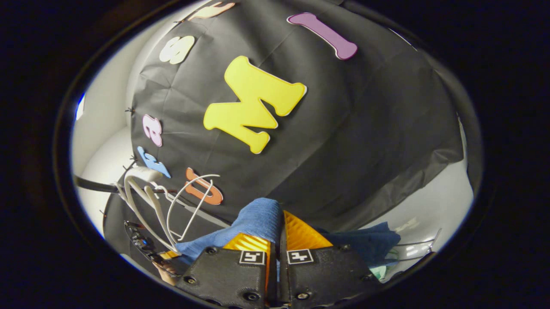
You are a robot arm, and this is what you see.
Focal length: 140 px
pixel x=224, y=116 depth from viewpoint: 47.5 centimeters
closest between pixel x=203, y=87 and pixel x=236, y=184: pixel x=203, y=87
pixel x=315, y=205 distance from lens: 76.5 centimeters
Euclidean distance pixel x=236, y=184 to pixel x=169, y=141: 45.9 centimeters
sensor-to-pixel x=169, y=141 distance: 57.7 centimeters
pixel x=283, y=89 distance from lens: 40.9 centimeters
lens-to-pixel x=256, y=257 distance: 6.2 centimeters
